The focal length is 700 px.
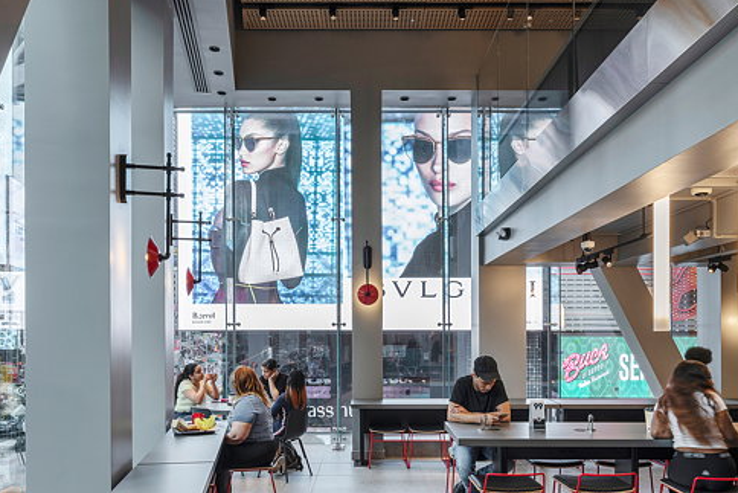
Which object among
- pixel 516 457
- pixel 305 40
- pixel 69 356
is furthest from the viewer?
pixel 305 40

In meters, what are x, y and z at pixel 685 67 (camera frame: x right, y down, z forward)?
(1.57, -0.88, 3.50)

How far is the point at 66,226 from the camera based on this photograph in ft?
11.2

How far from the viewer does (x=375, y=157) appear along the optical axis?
30.7 feet

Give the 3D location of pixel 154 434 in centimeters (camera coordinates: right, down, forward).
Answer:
(-183, 161, 588)

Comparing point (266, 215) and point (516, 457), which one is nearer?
point (516, 457)

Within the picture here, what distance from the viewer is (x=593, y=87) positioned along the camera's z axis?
4.61 m

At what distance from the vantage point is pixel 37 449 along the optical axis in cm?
334

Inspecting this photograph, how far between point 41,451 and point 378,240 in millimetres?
6419

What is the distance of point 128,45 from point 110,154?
2.70ft

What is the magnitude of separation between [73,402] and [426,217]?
764 centimetres

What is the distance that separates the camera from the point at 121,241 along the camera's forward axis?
373 cm

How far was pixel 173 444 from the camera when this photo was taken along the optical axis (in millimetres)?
5091

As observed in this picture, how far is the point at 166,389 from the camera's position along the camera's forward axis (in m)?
6.00

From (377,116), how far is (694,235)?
13.8 feet

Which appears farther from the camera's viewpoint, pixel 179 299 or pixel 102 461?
pixel 179 299

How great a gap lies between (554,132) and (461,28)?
4.13 metres

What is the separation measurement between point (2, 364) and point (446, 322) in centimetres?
643

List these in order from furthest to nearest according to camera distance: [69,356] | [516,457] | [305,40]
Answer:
[305,40] > [516,457] > [69,356]

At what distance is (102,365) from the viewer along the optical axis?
3.37 meters

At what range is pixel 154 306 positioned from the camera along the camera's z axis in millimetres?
5951

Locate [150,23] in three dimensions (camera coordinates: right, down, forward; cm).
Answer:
(-184, -186, 593)

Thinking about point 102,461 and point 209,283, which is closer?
point 102,461
